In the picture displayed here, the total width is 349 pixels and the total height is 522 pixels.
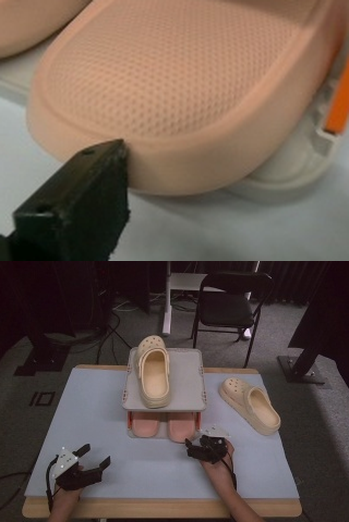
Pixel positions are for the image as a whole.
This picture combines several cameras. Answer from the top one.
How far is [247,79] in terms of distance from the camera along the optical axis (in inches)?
4.67

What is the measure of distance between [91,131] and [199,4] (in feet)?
0.208

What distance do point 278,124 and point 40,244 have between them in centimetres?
8.0

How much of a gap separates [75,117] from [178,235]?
51 mm

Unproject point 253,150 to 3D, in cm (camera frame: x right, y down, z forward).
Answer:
(2.5, 0.6, 11.7)

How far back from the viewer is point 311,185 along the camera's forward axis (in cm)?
13.3

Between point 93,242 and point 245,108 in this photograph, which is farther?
point 245,108

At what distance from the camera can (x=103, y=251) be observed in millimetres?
84

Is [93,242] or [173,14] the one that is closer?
[93,242]

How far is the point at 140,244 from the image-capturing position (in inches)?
5.06

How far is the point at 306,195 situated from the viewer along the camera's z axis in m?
0.131

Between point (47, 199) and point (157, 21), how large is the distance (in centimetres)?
8.4

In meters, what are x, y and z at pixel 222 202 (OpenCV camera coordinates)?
(0.017, 0.026, 0.134)

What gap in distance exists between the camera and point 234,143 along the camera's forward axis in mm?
114

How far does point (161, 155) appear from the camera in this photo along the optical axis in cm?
11.3

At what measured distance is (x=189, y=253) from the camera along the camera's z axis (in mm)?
124

